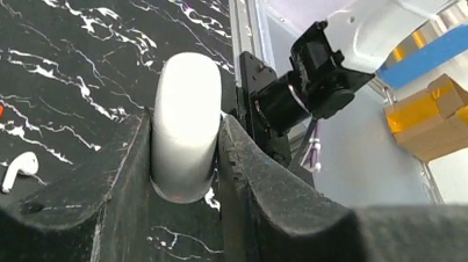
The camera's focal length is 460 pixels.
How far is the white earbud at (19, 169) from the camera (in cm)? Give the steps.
Real size ≈ 2.8 cm
Edges: (2, 181), (36, 158)
Apparent size = √((36 - 2)² + (181 - 158)²) = 41 px
Distance from the camera = focal length · real size / apparent size = 460 · 2.8 / 41 = 31.4 cm
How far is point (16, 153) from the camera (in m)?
0.325
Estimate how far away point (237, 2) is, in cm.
74.1
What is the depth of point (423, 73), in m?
2.493
